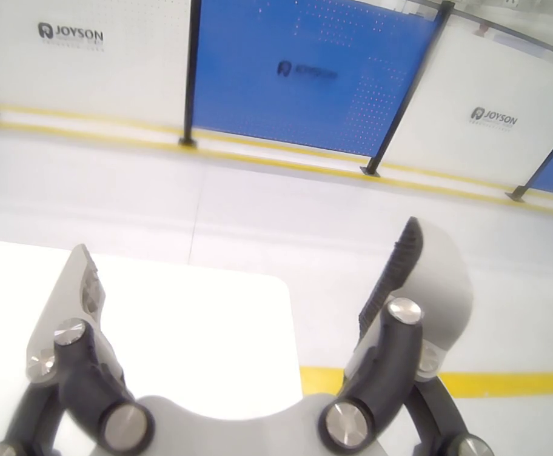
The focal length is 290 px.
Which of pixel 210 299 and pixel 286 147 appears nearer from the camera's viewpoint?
pixel 210 299

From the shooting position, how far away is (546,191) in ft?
8.97

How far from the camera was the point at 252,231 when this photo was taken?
1510mm

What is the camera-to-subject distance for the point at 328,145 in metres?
2.24

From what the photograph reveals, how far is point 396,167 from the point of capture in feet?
7.99

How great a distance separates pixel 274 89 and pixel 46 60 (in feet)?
4.81

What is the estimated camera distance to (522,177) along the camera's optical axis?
2.62m

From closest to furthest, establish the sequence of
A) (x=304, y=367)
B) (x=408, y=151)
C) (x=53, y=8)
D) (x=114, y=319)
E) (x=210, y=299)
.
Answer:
1. (x=114, y=319)
2. (x=210, y=299)
3. (x=304, y=367)
4. (x=53, y=8)
5. (x=408, y=151)

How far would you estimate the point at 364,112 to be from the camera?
6.882 ft

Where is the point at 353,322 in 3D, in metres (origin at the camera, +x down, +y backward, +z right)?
(0.392, -1.238, 0.320)

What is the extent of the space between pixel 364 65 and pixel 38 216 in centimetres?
206.4

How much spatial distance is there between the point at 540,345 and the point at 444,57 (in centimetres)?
174.0

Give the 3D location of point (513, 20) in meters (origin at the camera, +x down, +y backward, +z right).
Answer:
(-1.507, -2.100, 1.730)

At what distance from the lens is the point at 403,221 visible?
188.7 cm

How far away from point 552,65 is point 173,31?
2.52m

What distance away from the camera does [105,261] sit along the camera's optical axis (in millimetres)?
439

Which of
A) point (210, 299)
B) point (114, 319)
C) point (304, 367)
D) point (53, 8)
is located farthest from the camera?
point (53, 8)

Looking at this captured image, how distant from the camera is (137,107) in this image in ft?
6.24

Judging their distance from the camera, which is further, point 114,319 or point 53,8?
point 53,8

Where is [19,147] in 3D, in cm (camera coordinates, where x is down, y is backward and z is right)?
(-49.7, -158.9, -156.2)

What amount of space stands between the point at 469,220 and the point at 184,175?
193.4 cm

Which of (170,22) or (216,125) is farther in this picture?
(216,125)

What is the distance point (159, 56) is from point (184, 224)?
1.12 metres
